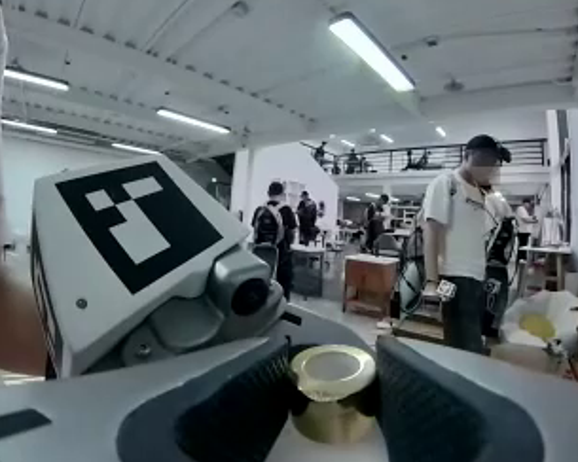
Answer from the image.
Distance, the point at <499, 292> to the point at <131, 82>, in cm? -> 498.0
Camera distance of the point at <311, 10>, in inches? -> 69.5
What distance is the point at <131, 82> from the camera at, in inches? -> 135.7
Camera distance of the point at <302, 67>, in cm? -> 283.6
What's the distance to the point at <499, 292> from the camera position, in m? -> 2.122
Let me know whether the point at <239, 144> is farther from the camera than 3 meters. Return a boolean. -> true
